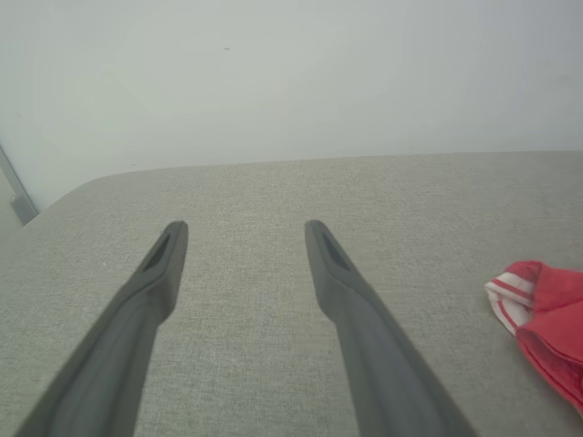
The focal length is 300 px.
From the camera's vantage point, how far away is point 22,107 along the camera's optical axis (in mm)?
605

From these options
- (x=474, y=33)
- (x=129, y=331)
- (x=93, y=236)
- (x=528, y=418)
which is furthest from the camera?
(x=474, y=33)

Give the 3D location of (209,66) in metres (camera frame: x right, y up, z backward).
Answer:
(-0.160, 0.302, -0.561)

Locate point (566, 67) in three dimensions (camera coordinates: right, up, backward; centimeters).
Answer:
(51.7, 28.5, -57.3)

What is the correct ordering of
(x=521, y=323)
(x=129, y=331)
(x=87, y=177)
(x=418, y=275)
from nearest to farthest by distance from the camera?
1. (x=129, y=331)
2. (x=521, y=323)
3. (x=418, y=275)
4. (x=87, y=177)

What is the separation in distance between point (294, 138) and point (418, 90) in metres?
0.257

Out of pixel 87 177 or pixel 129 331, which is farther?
pixel 87 177

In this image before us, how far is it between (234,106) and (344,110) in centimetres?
22.7

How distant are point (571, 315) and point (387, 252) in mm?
124

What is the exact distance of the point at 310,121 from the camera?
0.627m

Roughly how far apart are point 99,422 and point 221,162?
0.662 meters

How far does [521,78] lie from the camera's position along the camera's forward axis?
1.917ft

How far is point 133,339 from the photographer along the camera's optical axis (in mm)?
64

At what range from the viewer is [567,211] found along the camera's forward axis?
1.035ft

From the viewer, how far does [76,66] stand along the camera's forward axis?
55.5 centimetres

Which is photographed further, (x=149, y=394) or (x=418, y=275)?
(x=418, y=275)

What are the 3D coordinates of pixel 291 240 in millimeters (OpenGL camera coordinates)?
(0, -21, -296)

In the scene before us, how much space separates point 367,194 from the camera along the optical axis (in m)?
0.361

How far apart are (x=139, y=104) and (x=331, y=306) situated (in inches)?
26.67

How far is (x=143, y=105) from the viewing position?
605 millimetres

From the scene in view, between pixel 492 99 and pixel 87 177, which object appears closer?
pixel 492 99

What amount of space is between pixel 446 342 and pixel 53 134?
85.6 cm

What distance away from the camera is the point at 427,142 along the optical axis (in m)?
0.655
